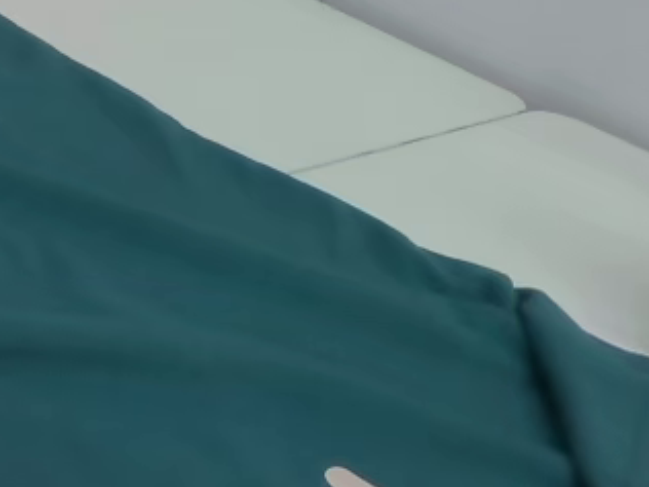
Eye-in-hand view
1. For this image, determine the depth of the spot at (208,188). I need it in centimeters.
55cm
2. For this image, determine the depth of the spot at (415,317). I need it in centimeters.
49cm
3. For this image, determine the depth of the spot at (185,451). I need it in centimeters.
38cm
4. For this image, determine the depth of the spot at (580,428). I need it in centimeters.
44cm
